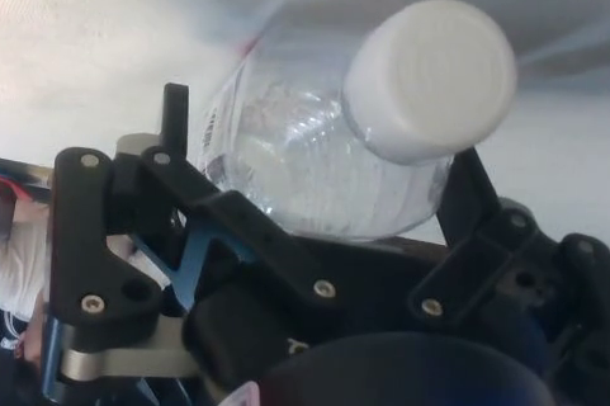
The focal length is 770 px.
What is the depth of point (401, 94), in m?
0.171
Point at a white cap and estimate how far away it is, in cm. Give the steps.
Location: (429, 79)
Edges: (388, 19), (471, 145)
Size in the image = √((471 − 388)² + (145 − 19)²) = 151 px
True size ≈ 3.4 cm
Distance = focal length × true size / size in the image = 770 × 3.4 / 151 = 17.3 cm
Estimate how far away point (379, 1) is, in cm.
20.4
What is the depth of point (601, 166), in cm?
34.4
